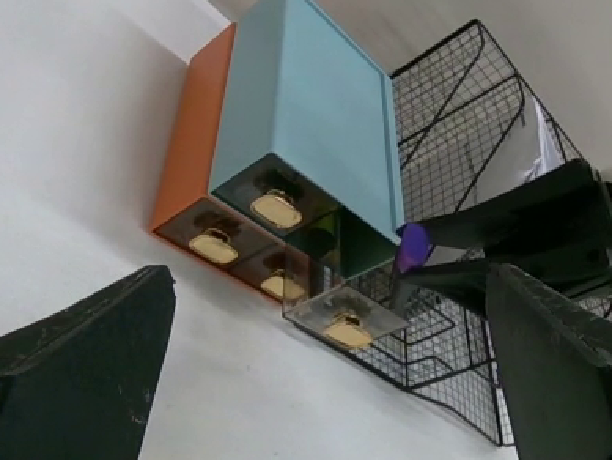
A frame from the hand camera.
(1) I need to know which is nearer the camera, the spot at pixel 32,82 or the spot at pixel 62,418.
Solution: the spot at pixel 62,418
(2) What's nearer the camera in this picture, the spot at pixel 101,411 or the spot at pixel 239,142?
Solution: the spot at pixel 101,411
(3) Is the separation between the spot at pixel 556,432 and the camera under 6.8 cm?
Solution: no
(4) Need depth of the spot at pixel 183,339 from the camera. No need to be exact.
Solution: 50 cm
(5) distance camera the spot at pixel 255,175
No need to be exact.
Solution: 45 cm
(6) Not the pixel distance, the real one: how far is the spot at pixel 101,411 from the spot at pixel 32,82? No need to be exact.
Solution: 44 cm
